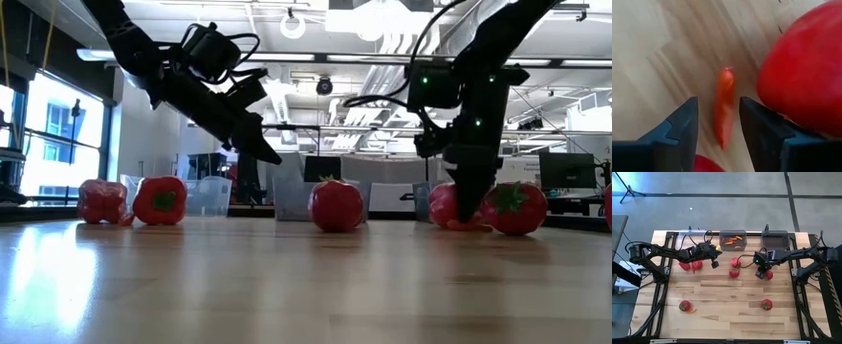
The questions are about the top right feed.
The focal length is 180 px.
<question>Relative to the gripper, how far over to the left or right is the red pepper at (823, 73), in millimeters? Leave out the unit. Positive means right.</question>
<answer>31</answer>
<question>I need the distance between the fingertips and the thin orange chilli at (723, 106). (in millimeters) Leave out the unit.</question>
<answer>6</answer>
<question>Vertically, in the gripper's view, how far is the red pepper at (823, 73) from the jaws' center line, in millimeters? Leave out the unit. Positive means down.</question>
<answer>-34</answer>
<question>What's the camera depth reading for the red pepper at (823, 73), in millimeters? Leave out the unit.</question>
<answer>63</answer>
